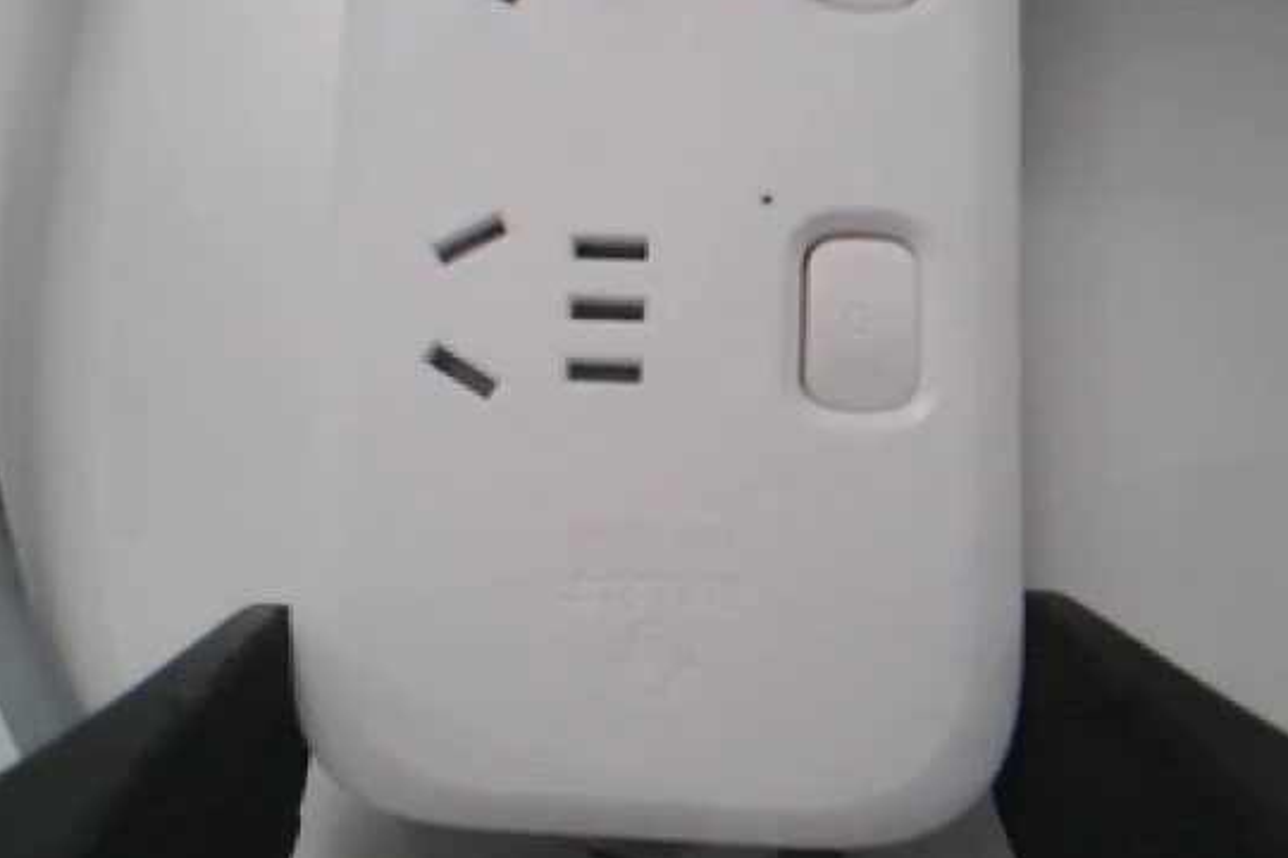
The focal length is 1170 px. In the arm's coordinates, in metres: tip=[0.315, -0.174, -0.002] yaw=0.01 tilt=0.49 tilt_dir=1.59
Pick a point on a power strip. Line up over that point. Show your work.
Power strip: pixel (661, 566)
Spot straight below the gripper: (656, 731)
Offset right in the picture ≈ 0.001 m
Offset up in the picture ≈ 0.017 m
Picture right, in the arm's axes = (cos(yaw), sin(yaw)) = (cos(0.01), sin(0.01)) = (1.000, 0.010)
Picture up, in the arm's axes = (-sin(yaw), cos(yaw)) = (-0.010, 1.000)
Move = offset right · picture right + offset up · picture up = 0.001 · (1.000, 0.010) + 0.017 · (-0.010, 1.000) = (0.001, 0.017) m
New position = tip + move = (0.315, -0.174) + (0.001, 0.017) = (0.316, -0.157) m
Distance to move = √(0.001² + 0.017²) = 0.017 m
Lined up before moving (within 0.02 m)? 0.017 < 0.02, so yes
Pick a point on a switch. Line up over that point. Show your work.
Switch: pixel (859, 280)
Spot straight below the gripper: (656, 731)
Offset right in the picture ≈ 0.020 m
Offset up in the picture ≈ 0.044 m
Picture right, in the arm's axes = (cos(yaw), sin(yaw)) = (cos(0.01), sin(0.01)) = (1.000, 0.010)
Picture up, in the arm's axes = (-sin(yaw), cos(yaw)) = (-0.010, 1.000)
Move = offset right · picture right + offset up · picture up = 0.020 · (1.000, 0.010) + 0.044 · (-0.010, 1.000) = (0.020, 0.044) m
New position = tip + move = (0.315, -0.174) + (0.020, 0.044) = (0.335, -0.130) m
Distance to move = √(0.020² + 0.044²) = 0.048 m
Lined up before moving (within 0.02 m)? 0.048 ≥ 0.02, so no
